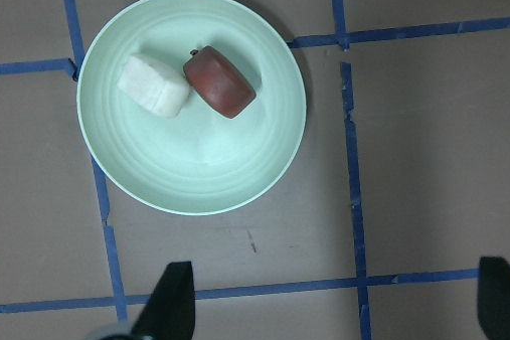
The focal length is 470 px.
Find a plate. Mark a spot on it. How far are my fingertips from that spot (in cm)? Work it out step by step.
Where the fingertips would meet: pixel (332, 272), depth ≈ 16.0 cm
Plate: pixel (200, 161), depth ≈ 44.0 cm
Ahead = object depth - fingertip depth = 44.0 - 16.0 = 28.0 cm
Right of the fingertips ≈ -10.3 cm
Down from the fingertips ≈ -0.5 cm
Total distance = √(ahead² + right² + down²) = √(28.0² + (-10.3)² + (-0.5)²) = 29.8 cm
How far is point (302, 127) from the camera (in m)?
0.41
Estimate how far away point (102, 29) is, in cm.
39.7
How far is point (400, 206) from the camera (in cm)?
45.2
